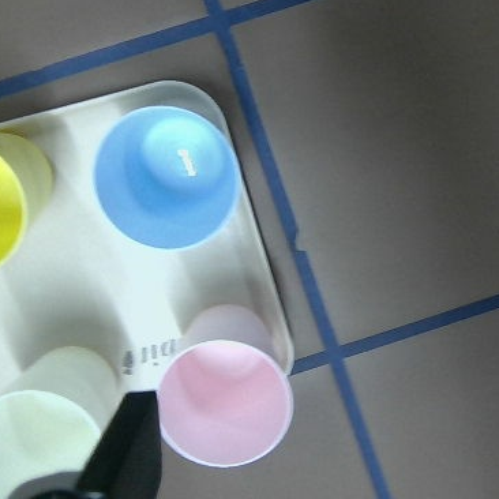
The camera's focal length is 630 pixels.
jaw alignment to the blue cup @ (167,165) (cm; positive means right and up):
(-9.5, 3.7)
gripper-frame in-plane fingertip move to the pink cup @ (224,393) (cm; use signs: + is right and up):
(-6.0, -10.2)
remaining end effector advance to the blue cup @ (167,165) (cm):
22.9
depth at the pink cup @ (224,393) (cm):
38.7
